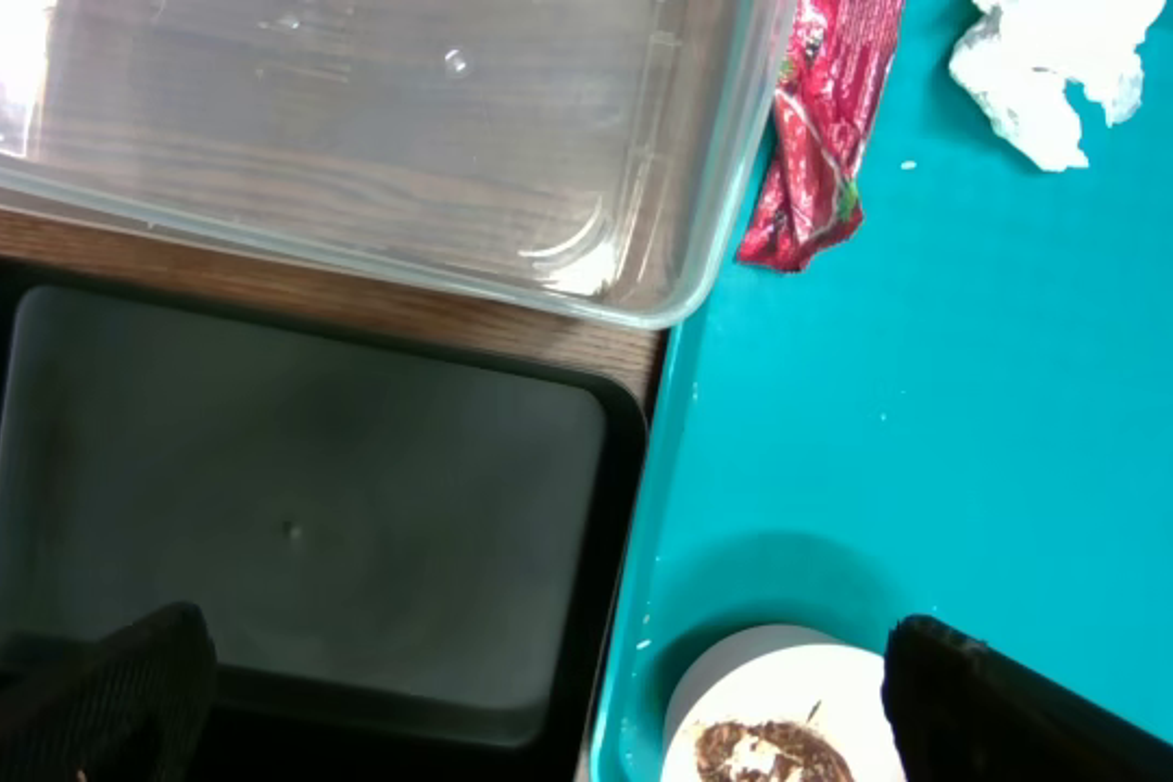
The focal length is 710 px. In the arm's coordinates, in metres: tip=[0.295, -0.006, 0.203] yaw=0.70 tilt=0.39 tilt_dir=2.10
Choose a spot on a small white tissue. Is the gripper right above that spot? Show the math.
Small white tissue: at (1039, 44)
Spot straight below the gripper: (514, 433)
Gap right in the picture ≈ 0.199 m
Gap up in the picture ≈ 0.158 m
Picture right, in the arm's axes = (cos(yaw), sin(yaw)) = (cos(0.70), sin(0.70)) = (0.765, 0.644)
Picture up, in the arm's axes = (-sin(yaw), cos(yaw)) = (-0.644, 0.765)
Move = gap right * picture right + gap up * picture up = 0.199 * (0.765, 0.644) + 0.158 * (-0.644, 0.765) = (0.050, 0.249) m
New position = tip + move = (0.295, -0.006) + (0.050, 0.249) = (0.345, 0.243) m
Length of the move = sqrt(0.050^2 + 0.249^2) = 0.254 m
Lined up (within 0.02 m)? 0.254 >= 0.02, so no
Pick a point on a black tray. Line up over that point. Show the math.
Black tray: at (335, 481)
Spot straight below the gripper: (514, 433)
Gap right in the picture ≈ -0.078 m
Gap up in the picture ≈ -0.021 m
Picture right, in the arm's axes = (cos(yaw), sin(yaw)) = (cos(0.70), sin(0.70)) = (0.765, 0.644)
Picture up, in the arm's axes = (-sin(yaw), cos(yaw)) = (-0.644, 0.765)
Move = gap right * picture right + gap up * picture up = -0.078 * (0.765, 0.644) + (-0.021) * (-0.644, 0.765) = (-0.046, -0.066) m
New position = tip + move = (0.295, -0.006) + (-0.046, -0.066) = (0.249, -0.072) m
Length of the move = sqrt((-0.046)^2 + (-0.066)^2) = 0.080 m
Already lined up (within 0.02 m)? 0.080 >= 0.02, so no
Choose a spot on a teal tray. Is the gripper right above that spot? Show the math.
Teal tray: at (948, 448)
Spot straight below the gripper: (514, 433)
Gap right in the picture ≈ 0.194 m
Gap up in the picture ≈ -0.005 m
Picture right, in the arm's axes = (cos(yaw), sin(yaw)) = (cos(0.70), sin(0.70)) = (0.765, 0.644)
Picture up, in the arm's axes = (-sin(yaw), cos(yaw)) = (-0.644, 0.765)
Move = gap right * picture right + gap up * picture up = 0.194 * (0.765, 0.644) + (-0.005) * (-0.644, 0.765) = (0.152, 0.121) m
New position = tip + move = (0.295, -0.006) + (0.152, 0.121) = (0.447, 0.115) m
Length of the move = sqrt(0.152^2 + 0.121^2) = 0.194 m
Lined up (within 0.02 m)? 0.194 >= 0.02, so no
